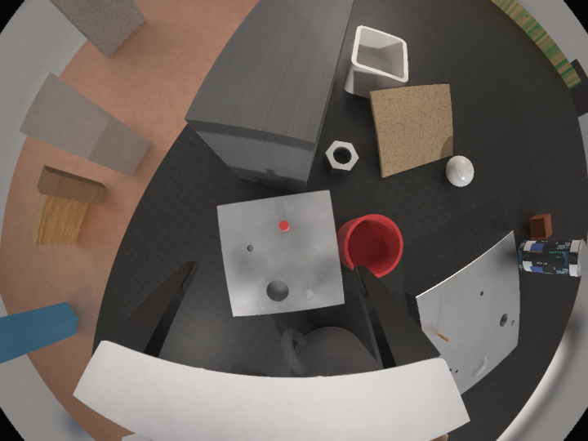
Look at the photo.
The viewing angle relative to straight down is 4°.
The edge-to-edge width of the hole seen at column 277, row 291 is 1.8 centimeters.
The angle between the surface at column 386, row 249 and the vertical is 1°.
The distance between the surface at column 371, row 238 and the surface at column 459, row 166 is 14.5 centimeters.
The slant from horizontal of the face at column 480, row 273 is 0°.
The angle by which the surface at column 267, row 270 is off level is 0°.
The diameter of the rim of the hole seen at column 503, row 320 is 2.2 centimeters.
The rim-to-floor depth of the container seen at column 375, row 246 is 4.1 centimeters.
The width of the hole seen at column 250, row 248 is 0.5 centimeters.
